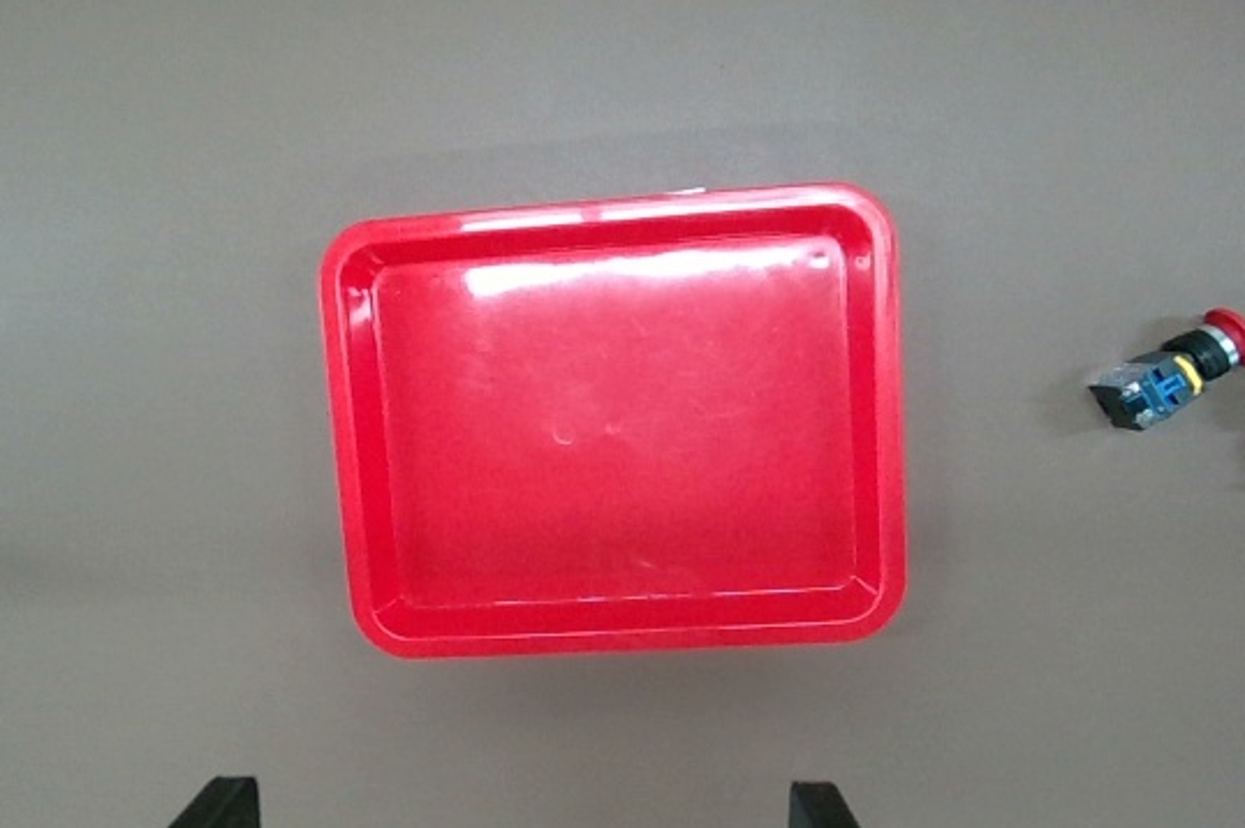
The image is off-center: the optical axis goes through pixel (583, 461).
Q: Relative to the camera, what is the 3D location of the red button? Give three values in m along the axes x forward, y right, z up.
A: (0.488, 0.325, 0.047)
